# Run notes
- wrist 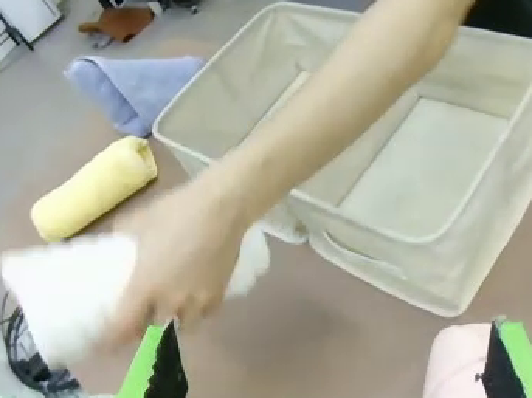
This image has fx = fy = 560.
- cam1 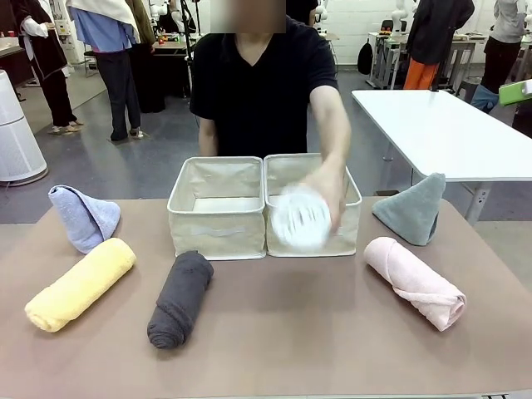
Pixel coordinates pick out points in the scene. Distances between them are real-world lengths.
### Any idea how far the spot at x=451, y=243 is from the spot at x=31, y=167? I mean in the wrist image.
Approximately 273.1 centimetres.

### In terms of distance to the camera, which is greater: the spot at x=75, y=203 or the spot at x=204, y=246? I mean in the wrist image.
The spot at x=75, y=203.

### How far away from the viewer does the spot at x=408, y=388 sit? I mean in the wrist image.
Close to 53.7 centimetres.

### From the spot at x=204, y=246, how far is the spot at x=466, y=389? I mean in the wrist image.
Best guess: 25.2 centimetres.

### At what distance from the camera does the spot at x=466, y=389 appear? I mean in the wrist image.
The camera is 44.5 centimetres from the spot at x=466, y=389.

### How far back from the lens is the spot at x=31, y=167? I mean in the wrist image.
The spot at x=31, y=167 sits about 281.4 centimetres away.

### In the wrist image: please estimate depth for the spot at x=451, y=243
I'd say 47.9 centimetres.

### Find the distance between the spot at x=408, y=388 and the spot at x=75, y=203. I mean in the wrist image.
My estimate is 57.4 centimetres.

